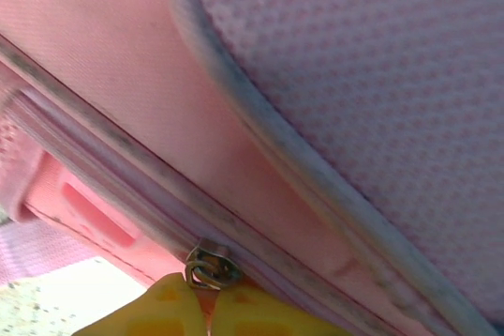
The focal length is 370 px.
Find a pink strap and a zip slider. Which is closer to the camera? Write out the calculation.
Pink strap: pixel (3, 253), depth ≈ 16.2 cm
Zip slider: pixel (211, 269), depth ≈ 8.5 cm
Comparison: 8.5 < 16.2
Closer: zip slider
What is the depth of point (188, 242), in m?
0.088
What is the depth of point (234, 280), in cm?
8.5
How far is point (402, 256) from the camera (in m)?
0.068
